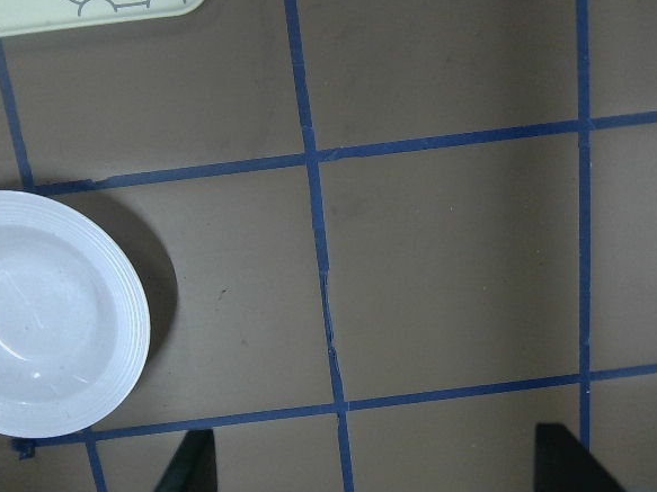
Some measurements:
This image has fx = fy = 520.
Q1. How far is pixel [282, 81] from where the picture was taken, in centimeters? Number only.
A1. 44

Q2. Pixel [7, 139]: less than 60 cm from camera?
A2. yes

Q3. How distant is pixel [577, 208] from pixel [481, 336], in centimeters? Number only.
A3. 14

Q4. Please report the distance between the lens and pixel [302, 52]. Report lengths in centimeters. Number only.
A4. 43

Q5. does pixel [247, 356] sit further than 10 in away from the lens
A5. yes

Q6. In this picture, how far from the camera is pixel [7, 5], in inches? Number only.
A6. 16

